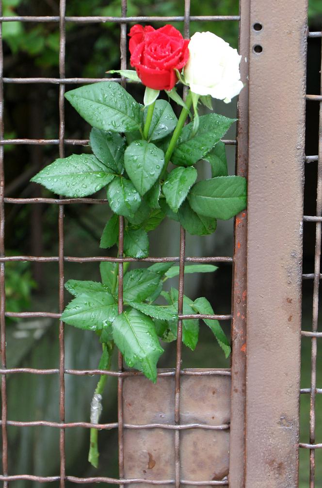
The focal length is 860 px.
[request] Which is closer to the camera if you compare the rose stem seen at 100,392 and the red rose seen at 157,55?
A. the red rose B. the rose stem
[reply] A
[request] For this image, is the green leaf seen at 74,175 less than 1000 mm away from the camera?
A. No B. Yes
[reply] B
[request] Can you tell how far the white rose seen at 213,67 is from the camera?
A. 1153 mm B. 711 mm C. 438 mm
[reply] B
[request] Range to the green leaf cluster seen at 137,312?
A. 189 mm B. 387 mm C. 793 mm
[reply] C
[request] Checking: how far is the spot at pixel 159,52 from my camera right now?
A. 407 mm B. 714 mm
[reply] B
[request] Range to the spot at pixel 265,332?
A. 2242 mm B. 3772 mm C. 1333 mm D. 792 mm
[reply] D
[request] I'd like the distance from the camera to the spot at pixel 178,148.
A. 766 mm B. 440 mm C. 252 mm D. 145 mm
[reply] A
[request] Distance of the spot at pixel 152,290 from the lens?
A. 812 mm B. 415 mm
[reply] A
